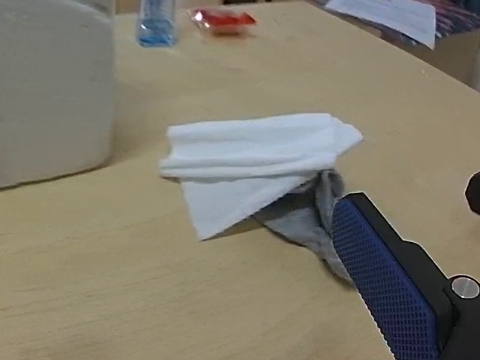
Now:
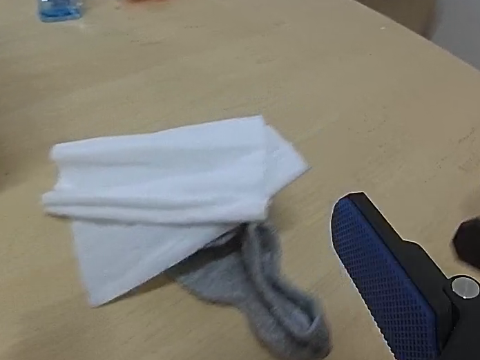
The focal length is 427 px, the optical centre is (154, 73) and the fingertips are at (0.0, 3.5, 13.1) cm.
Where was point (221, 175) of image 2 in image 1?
[302, 143]
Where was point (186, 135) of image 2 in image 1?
[272, 121]
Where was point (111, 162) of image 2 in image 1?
[216, 138]
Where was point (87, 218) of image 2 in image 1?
[196, 178]
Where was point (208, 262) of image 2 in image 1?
[289, 211]
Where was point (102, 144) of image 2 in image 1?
[207, 126]
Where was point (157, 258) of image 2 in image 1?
[253, 201]
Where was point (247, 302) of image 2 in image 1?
[318, 241]
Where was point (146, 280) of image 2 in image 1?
[243, 219]
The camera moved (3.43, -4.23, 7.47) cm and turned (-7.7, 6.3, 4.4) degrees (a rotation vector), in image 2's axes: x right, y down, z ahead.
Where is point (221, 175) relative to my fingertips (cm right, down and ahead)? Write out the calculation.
Match in image 1: (302, 143)
Lens distortion: small
With the camera's turn undone = (302, 143) rotated by (7.7, -6.3, -4.4) degrees = (252, 74)
Shift in y = 74 - 175 = -101 px
Pixels from centre = 74 - 73 = 1 px
Depth = (focal length × move down - pixels from centre × move ahead) / shift = (427 × (-4.23) - 1 × 7.47) / (-101) = (-1806.21 - 7.47) / (-101) = -1813.68 / (-101) = 18.0 cm
Right of the camera ≈ 2.9 cm
Down from the camera ≈ 4.5 cm
From the fingertips = (right, down, depth) - fingertips = (2.9, 4.5, 18.0) - (0.0, 3.5, 13.1) = (2.9, 1.0, 4.9) cm
Between the fingers? no
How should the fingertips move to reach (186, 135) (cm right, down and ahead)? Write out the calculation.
Match in image 1: (272, 121)
Lens distortion: small
With the camera's turn undone = (272, 121) rotated by (7.7, -6.3, -4.4) degrees = (223, 56)
Shift in y = 56 - 135 = -79 px
Pixels from centre = 56 - 73 = -17 px
Depth = (focal length × move down - pixels from centre × move ahead) / shift = (427 × (-4.23) - (-17) × 7.47) / (-79) = (-1806.21 - (-126.99)) / (-79) = -1679.22 / (-79) = 21.3 cm
Right of the camera = (x - centre x) × depth / focal length = (186 - 154) × 21.3 / 427 = 1.6 cm
Down from the camera = (y - centre y) × depth / focal length = (135 - 73) × 21.3 / 427 = 3.1 cm
From the fingertips = (right, down, depth) - fingertips = (1.6, 3.1, 21.3) - (0.0, 3.5, 13.1) = (1.6, -0.4, 8.2) cm
Between the fingers? no
